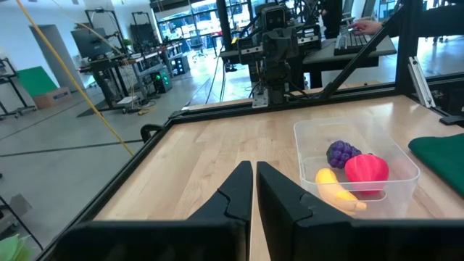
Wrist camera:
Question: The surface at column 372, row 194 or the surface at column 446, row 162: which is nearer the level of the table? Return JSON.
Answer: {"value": "surface at column 446, row 162"}

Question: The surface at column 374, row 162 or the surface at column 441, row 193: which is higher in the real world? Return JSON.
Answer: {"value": "surface at column 374, row 162"}

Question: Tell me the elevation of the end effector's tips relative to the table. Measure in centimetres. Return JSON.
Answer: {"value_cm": 21.3}

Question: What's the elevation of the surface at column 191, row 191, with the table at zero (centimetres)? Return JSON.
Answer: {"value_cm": 0.0}

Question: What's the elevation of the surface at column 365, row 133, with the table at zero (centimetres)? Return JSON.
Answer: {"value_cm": 2.9}

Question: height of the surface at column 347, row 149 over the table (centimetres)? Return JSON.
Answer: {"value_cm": 5.2}

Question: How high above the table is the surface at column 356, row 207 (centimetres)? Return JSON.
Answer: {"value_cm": 3.1}

